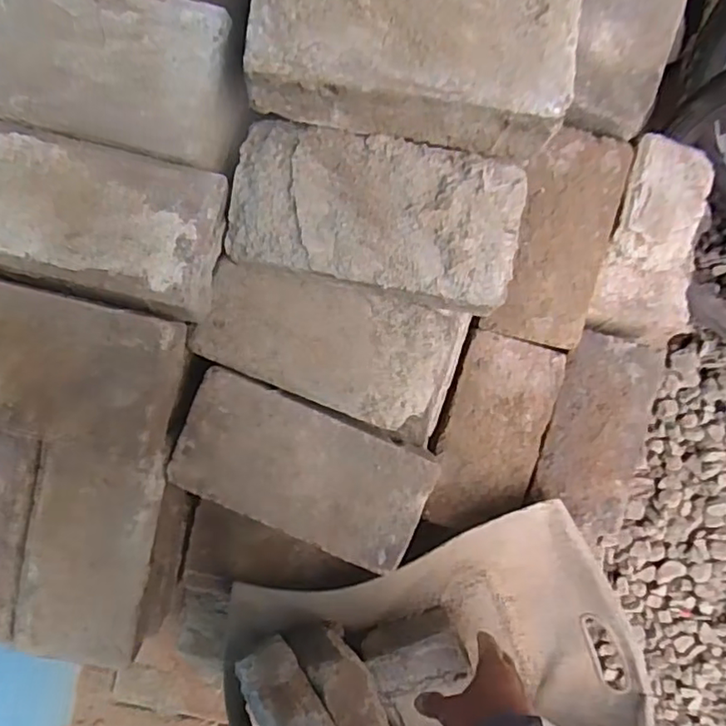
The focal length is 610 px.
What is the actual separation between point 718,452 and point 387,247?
86.6 centimetres

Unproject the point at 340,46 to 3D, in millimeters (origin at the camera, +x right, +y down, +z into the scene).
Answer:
(-15, -195, 382)

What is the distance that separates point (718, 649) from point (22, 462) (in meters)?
1.118

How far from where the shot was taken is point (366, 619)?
654 millimetres

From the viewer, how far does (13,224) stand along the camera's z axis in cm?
42.6

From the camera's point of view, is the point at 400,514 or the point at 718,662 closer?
the point at 400,514

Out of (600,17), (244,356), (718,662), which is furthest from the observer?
(718,662)

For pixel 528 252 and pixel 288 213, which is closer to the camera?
pixel 288 213

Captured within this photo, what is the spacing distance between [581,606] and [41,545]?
54.5 centimetres

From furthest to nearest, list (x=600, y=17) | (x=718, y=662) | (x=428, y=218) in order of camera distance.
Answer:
(x=718, y=662) → (x=600, y=17) → (x=428, y=218)

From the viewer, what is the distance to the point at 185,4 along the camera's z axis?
0.419m

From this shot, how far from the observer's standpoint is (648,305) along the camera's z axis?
0.684 meters

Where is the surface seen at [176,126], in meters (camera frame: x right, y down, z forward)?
(-0.131, -0.165, 0.426)

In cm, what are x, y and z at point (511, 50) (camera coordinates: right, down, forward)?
(9.2, -19.5, 39.3)

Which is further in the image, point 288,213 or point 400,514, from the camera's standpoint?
point 400,514

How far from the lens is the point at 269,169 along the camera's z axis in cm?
44.2

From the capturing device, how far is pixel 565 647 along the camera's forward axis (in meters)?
0.695

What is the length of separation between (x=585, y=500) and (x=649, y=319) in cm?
20.9

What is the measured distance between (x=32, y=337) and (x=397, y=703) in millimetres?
522

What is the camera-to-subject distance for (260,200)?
17.46 inches

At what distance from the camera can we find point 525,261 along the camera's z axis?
0.621m

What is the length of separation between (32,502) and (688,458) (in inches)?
39.15

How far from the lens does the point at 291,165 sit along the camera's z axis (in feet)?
1.440
